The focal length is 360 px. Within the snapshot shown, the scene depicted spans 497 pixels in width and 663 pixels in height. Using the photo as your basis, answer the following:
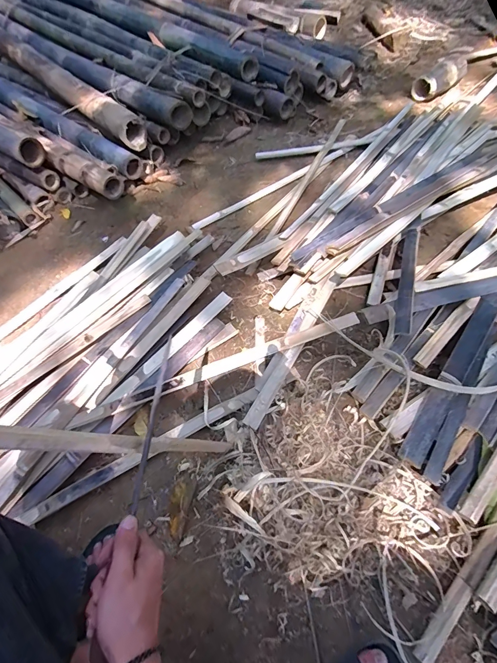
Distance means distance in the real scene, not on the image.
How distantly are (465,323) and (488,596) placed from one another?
0.48 metres

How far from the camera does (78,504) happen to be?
679 millimetres

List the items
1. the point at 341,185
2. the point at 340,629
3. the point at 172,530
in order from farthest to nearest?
1. the point at 341,185
2. the point at 172,530
3. the point at 340,629

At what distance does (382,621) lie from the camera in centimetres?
53.3

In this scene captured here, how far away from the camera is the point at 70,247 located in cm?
110.1

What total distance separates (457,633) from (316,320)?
55.5cm

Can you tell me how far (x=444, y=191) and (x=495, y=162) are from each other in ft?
0.83

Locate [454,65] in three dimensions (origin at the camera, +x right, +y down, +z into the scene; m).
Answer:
(0.781, -1.010, 1.354)

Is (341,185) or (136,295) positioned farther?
(341,185)

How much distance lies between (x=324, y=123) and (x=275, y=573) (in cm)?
145.6

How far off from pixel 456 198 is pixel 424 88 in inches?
28.31

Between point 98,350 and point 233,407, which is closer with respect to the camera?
point 233,407

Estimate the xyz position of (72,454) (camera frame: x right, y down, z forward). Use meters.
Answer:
(-0.347, 0.242, 0.704)

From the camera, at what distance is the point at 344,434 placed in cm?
67.0

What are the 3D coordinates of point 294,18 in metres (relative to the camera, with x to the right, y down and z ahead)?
(0.220, -1.506, 1.720)

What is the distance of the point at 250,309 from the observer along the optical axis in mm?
872

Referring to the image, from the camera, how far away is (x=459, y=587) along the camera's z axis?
529 mm

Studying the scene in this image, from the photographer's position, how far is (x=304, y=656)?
1.740 feet

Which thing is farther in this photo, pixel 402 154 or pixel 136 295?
pixel 402 154

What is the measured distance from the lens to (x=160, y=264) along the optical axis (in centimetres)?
91.7

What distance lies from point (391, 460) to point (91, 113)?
1416 millimetres

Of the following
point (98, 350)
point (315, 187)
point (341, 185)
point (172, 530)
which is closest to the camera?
point (172, 530)

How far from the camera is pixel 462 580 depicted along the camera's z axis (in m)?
0.53
